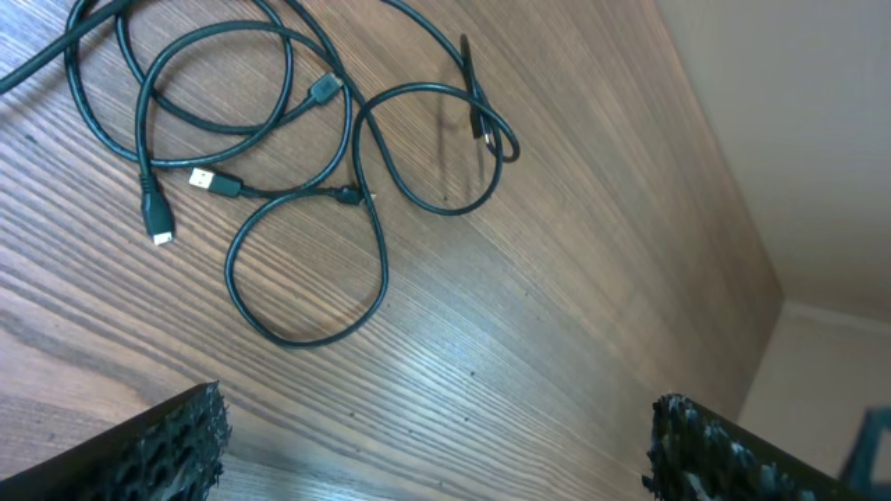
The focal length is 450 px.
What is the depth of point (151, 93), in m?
0.269
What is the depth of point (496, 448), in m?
0.508
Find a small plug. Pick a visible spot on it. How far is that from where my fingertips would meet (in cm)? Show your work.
Where the fingertips would meet: at (442, 411), depth ≈ 9.5 cm
Small plug: at (156, 208), depth ≈ 27.5 cm
Forward = object depth − fingertip depth = 27.5 − 9.5 = 18.0 cm
Right of the fingertips ≈ -17.7 cm
Down from the fingertips ≈ -6.0 cm
Straight-line distance = √(forward² + right² + down²) = √(18.0² + (-17.7)² + (-6.0)²) = 25.9 cm
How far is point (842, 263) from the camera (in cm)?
79.2
